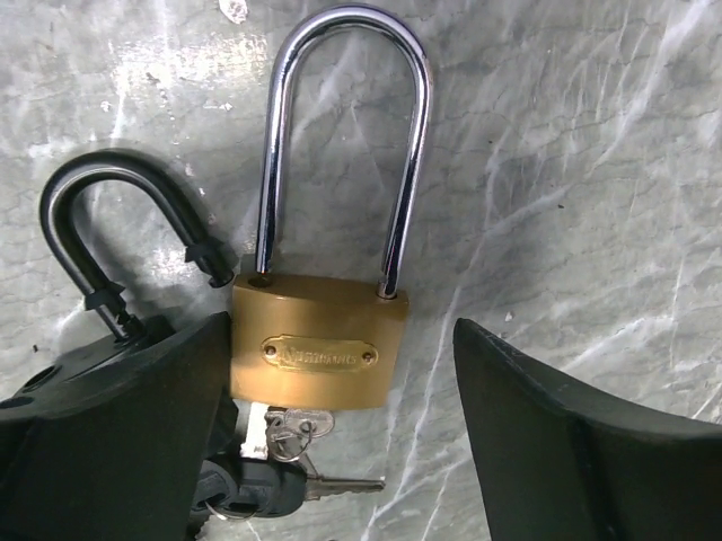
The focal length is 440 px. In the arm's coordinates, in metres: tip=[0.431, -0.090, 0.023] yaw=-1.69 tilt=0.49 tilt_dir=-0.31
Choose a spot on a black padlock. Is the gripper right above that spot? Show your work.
Black padlock: pixel (65, 239)
Where the gripper would land: (342, 325)
Offset right in the picture ≈ -0.081 m
Offset up in the picture ≈ 0.034 m
Picture right, in the arm's axes = (cos(yaw), sin(yaw)) = (cos(-1.69), sin(-1.69)) = (-0.119, -0.993)
Picture up, in the arm's axes = (-sin(yaw), cos(yaw)) = (0.993, -0.119)
Move = offset right * picture right + offset up * picture up = -0.081 * (-0.119, -0.993) + 0.034 * (0.993, -0.119) = (0.043, 0.076) m
Target = tip + move = (0.431, -0.090) + (0.043, 0.076) = (0.474, -0.014) m
Distance to move = sqrt(0.043^2 + 0.076^2) = 0.087 m
Lined up (within 0.02 m)? 0.087 >= 0.02, so no
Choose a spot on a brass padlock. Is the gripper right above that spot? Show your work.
Brass padlock: pixel (318, 355)
Where the gripper would land: (342, 325)
Offset right in the picture ≈ -0.008 m
Offset up in the picture ≈ -0.007 m
Picture right, in the arm's axes = (cos(yaw), sin(yaw)) = (cos(-1.69), sin(-1.69)) = (-0.119, -0.993)
Picture up, in the arm's axes = (-sin(yaw), cos(yaw)) = (0.993, -0.119)
Move = offset right * picture right + offset up * picture up = -0.008 * (-0.119, -0.993) + (-0.007) * (0.993, -0.119) = (-0.006, 0.009) m
Target = tip + move = (0.431, -0.090) + (-0.006, 0.009) = (0.425, -0.081) m
Distance to move = sqrt((-0.006)^2 + 0.009^2) = 0.011 m
Lined up (within 0.02 m)? 0.011 < 0.02, so yes
